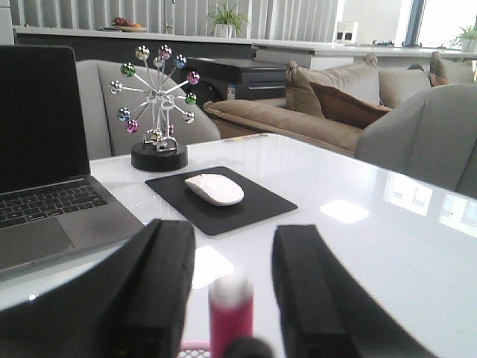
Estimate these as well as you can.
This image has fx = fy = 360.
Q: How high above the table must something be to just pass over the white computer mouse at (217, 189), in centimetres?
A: 2.6 centimetres
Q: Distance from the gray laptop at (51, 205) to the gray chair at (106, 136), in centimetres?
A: 41.4 centimetres
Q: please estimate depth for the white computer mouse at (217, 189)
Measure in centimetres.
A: 54.9 centimetres
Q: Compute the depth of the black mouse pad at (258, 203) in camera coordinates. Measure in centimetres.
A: 56.1 centimetres
